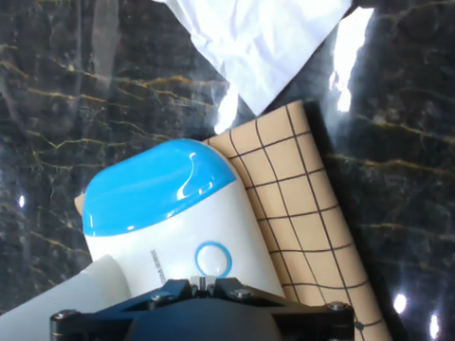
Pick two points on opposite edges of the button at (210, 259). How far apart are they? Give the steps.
Physical size ≈ 2.4 cm
Edge pixels: (195, 259), (230, 259)
Size in pixels = 230 - 195 = 35 px
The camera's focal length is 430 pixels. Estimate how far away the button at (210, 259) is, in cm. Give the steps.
Distance = focal length × physical size / size in pixels = 430 × 2.4 / 35 = 29.5 cm
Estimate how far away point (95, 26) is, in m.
0.344
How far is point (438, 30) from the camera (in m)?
0.221
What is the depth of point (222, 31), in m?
0.282
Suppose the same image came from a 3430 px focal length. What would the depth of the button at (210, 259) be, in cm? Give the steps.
Distance = focal length × physical size / size in pixels = 3430 × 2.4 / 35 = 235.2 cm
